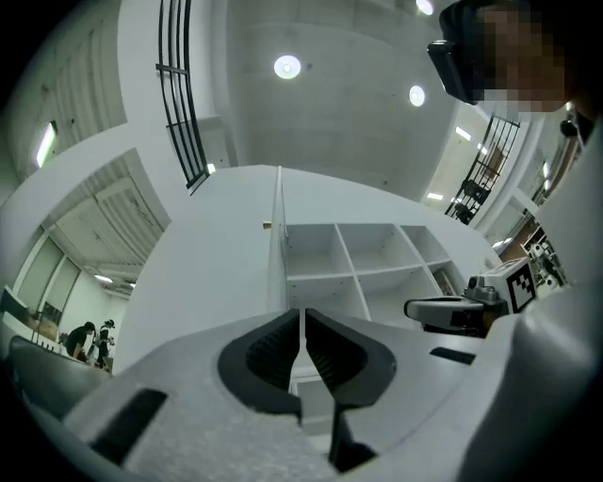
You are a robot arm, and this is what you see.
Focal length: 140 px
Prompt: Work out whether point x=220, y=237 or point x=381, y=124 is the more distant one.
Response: Point x=381, y=124.

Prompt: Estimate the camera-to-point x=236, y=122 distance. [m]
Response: 2.71 m.

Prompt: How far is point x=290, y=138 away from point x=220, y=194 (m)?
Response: 3.71 m.

